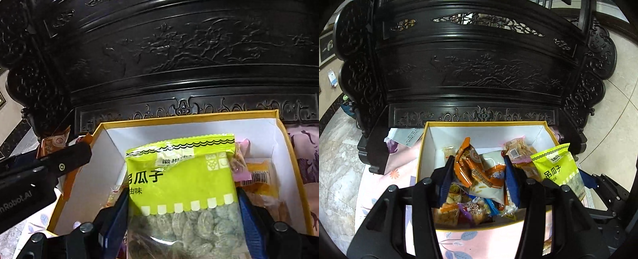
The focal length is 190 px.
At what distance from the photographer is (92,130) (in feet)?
1.53

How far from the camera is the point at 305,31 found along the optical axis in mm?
221

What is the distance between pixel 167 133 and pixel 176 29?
0.19m

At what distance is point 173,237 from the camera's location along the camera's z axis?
3.00 inches

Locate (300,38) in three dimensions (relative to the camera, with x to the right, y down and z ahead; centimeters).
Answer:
(24.5, -17.3, 23.3)

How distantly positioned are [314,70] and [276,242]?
36.6cm

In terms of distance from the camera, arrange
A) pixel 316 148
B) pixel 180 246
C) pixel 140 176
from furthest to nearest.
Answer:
1. pixel 316 148
2. pixel 140 176
3. pixel 180 246

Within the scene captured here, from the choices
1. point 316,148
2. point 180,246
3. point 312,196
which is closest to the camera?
point 180,246

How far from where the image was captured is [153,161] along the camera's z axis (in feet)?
0.39

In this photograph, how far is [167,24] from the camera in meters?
0.30

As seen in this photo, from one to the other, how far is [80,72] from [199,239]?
0.44 meters

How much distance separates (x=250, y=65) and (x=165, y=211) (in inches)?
12.49

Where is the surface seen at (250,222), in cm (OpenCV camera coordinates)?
(3.9, 4.0, 6.6)

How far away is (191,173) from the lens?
97 millimetres

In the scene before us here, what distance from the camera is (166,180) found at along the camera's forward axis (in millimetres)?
101

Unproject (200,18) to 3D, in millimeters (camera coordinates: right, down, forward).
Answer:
(63, -195, 275)

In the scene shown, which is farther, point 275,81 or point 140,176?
point 275,81

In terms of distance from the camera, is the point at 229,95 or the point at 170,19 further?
the point at 229,95

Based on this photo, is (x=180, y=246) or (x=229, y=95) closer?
(x=180, y=246)

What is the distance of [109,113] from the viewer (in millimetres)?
447

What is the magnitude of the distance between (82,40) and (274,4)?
38.3 centimetres

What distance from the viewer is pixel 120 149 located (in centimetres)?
40.0

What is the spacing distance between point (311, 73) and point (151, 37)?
0.32 meters
